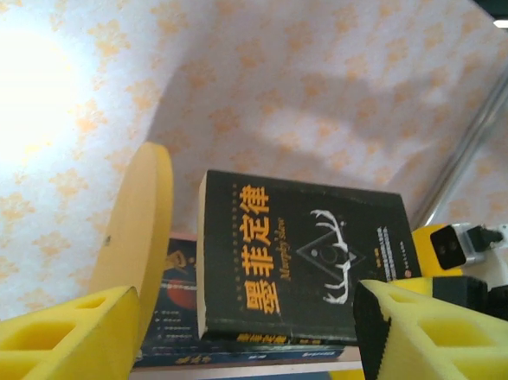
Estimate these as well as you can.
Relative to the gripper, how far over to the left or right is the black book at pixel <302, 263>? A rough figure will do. Right by 4 cm.
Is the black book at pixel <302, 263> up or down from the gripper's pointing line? Down.
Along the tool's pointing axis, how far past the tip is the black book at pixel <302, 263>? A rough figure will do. 16 cm.
